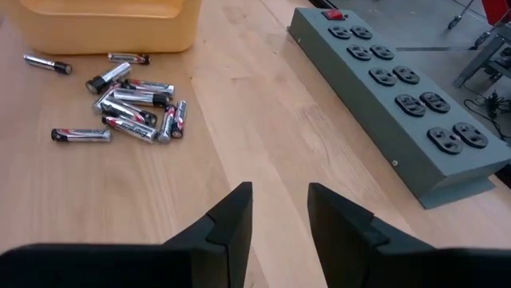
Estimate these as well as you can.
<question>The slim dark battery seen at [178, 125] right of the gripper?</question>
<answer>no</answer>
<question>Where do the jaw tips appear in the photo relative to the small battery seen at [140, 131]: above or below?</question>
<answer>below</answer>
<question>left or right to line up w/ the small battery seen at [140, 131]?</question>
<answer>left</answer>
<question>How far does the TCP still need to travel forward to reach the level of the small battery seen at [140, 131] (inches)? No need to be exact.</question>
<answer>5 inches</answer>
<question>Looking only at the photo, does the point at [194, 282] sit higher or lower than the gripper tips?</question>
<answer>lower</answer>
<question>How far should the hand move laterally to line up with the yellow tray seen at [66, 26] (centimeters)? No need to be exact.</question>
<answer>20 centimeters to the left</answer>
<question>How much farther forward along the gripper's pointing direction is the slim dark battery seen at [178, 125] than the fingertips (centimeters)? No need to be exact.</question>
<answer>13 centimeters</answer>
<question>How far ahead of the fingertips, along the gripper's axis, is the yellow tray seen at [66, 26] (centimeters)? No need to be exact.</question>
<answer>18 centimeters</answer>
